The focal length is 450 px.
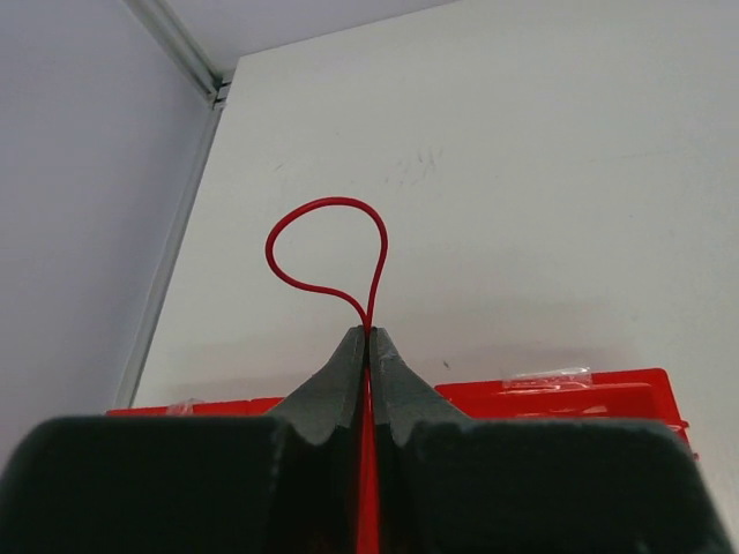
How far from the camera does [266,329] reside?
408 mm

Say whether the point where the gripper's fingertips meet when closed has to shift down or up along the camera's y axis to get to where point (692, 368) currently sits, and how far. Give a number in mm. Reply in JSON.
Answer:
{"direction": "down", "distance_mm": 37}

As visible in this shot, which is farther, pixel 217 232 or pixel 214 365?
pixel 217 232

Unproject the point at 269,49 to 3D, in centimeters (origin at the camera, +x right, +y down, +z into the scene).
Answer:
(-13.7, -31.4, 60.0)

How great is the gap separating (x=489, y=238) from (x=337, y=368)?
0.296 metres

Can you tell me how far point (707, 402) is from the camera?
0.906ft

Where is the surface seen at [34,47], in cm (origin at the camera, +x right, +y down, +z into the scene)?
(-32.1, -22.4, 42.6)

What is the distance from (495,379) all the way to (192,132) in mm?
529

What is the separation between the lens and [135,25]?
1.769 feet

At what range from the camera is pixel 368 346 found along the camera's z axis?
0.406ft

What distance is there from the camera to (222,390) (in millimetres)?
394

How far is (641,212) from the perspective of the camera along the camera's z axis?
0.342 meters

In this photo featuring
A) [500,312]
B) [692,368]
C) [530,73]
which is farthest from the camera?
[530,73]

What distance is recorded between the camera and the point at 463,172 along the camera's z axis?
0.413 meters

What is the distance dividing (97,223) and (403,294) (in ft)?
1.122

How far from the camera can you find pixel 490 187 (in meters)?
0.396

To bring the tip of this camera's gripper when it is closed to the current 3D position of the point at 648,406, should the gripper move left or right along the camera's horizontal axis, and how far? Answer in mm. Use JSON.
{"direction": "right", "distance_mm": 140}

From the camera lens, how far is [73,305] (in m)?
0.448

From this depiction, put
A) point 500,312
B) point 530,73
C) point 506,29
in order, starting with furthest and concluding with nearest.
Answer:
point 506,29
point 530,73
point 500,312

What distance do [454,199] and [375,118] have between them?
5.67 inches

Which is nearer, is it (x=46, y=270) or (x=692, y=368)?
(x=692, y=368)

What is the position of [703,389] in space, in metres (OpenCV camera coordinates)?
(0.207, 0.066, 0.280)

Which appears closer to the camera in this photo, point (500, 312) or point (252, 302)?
point (500, 312)

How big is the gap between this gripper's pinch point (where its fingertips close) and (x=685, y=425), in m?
0.173

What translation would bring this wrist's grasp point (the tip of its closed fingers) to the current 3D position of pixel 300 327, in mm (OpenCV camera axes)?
(-61, 20, 248)

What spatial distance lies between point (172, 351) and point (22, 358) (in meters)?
0.125

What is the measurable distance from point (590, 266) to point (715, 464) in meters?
0.145
